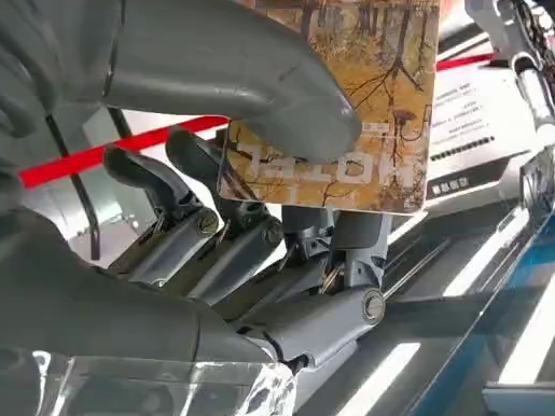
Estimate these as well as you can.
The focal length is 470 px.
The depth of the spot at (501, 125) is 676.7 cm.
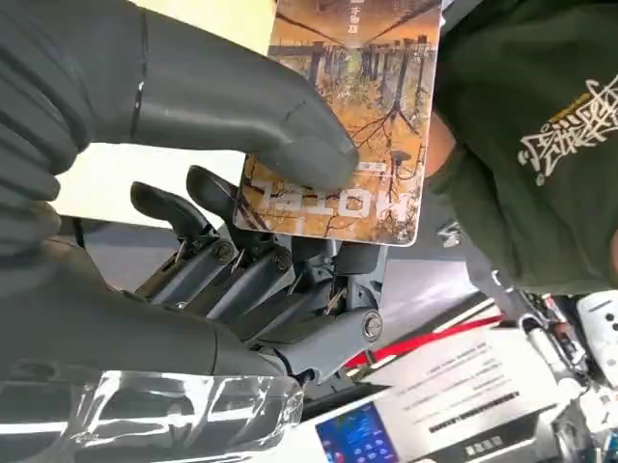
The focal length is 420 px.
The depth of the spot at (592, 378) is 157.7 cm.
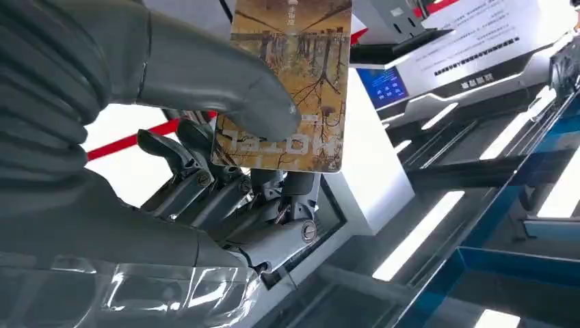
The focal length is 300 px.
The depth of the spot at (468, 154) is 525.7 cm.
